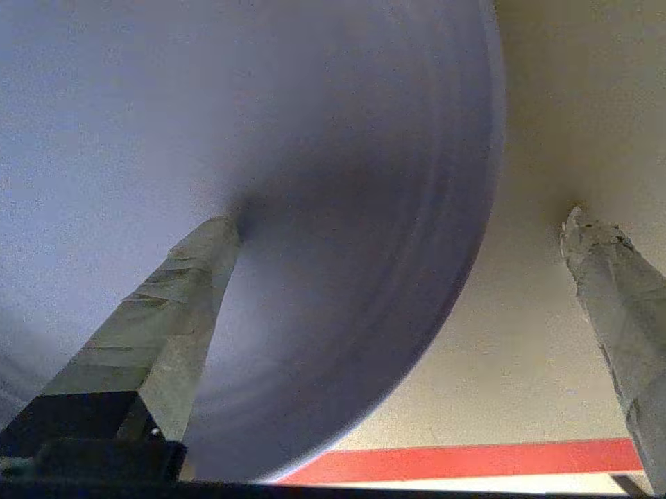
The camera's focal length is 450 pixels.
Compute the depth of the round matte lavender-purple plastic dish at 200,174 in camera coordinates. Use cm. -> 15cm
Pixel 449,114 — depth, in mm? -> 123mm
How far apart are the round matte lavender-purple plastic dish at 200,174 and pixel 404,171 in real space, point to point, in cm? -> 6cm
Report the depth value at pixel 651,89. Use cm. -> 13cm
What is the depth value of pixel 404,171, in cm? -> 13cm
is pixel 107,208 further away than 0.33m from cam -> no
